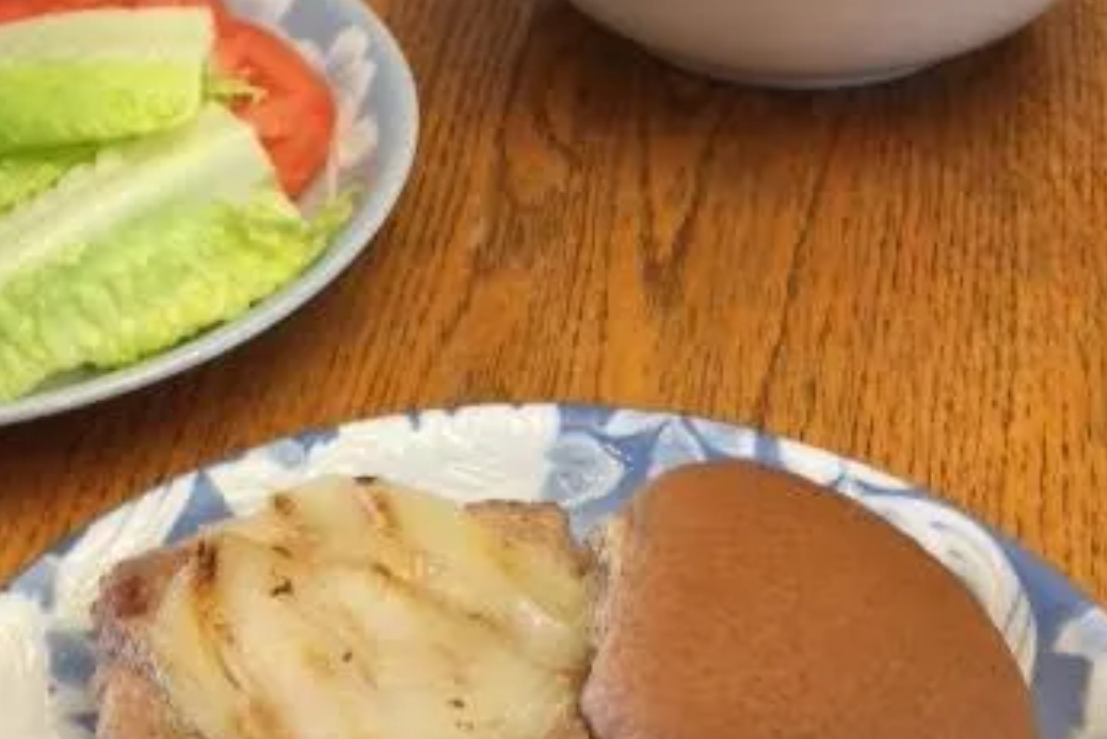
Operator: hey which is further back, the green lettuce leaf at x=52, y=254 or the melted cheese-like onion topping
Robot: green lettuce leaf
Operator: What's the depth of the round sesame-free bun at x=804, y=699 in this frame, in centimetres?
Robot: 54.4
